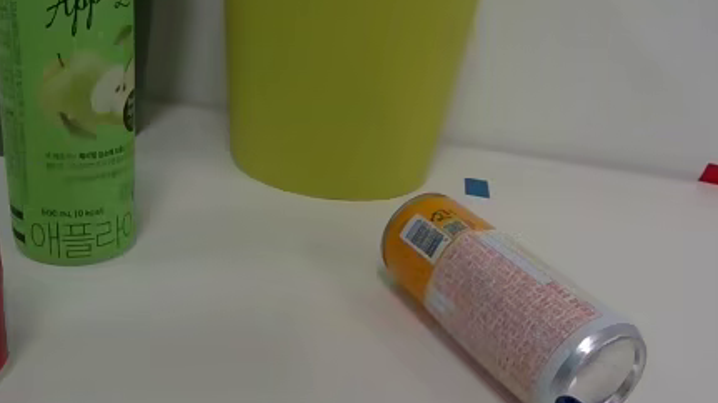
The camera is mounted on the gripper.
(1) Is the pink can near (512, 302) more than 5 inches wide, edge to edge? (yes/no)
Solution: no
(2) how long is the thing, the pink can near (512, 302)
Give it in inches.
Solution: 5.5 inches
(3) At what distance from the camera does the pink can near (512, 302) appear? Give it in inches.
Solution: 10.8 inches
